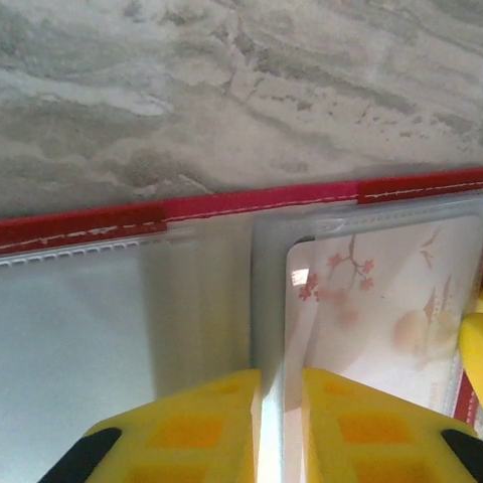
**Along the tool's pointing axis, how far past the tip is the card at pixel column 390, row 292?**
12 millimeters

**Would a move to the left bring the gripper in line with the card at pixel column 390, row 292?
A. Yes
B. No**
B

